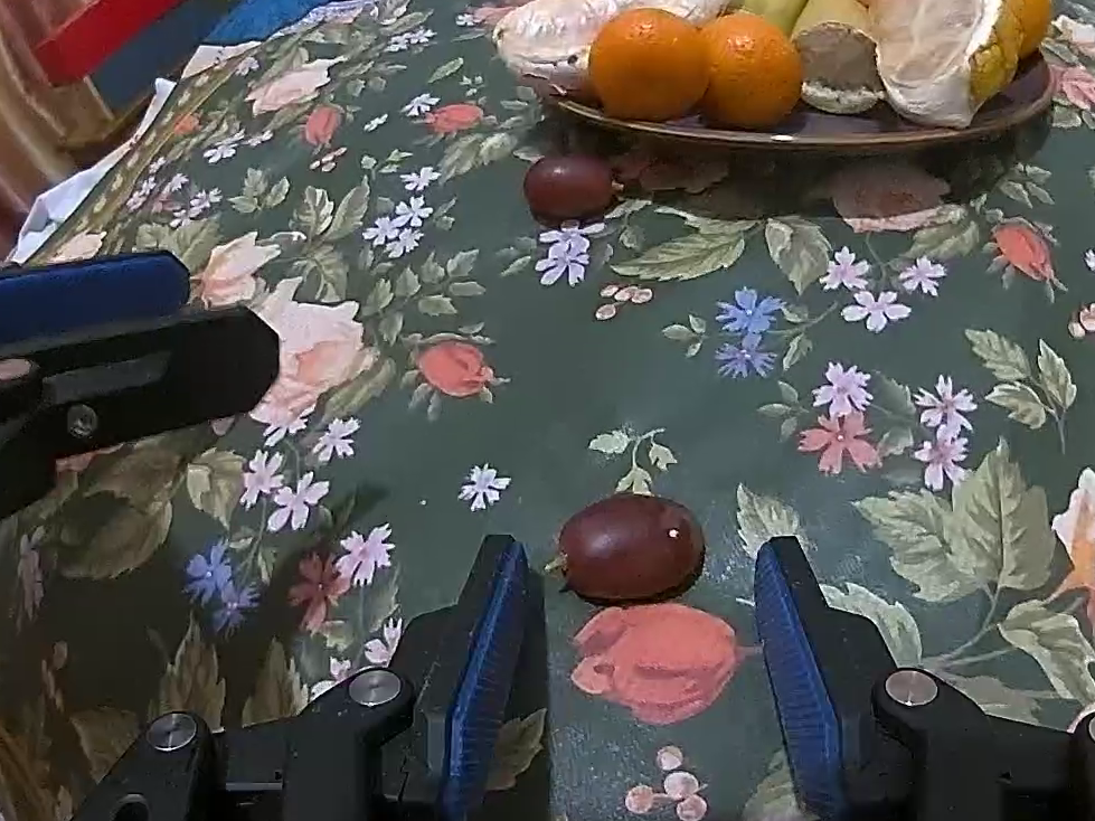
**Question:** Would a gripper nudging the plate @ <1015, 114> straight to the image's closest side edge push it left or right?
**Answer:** Right

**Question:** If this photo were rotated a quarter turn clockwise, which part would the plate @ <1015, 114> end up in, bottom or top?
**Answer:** Bottom

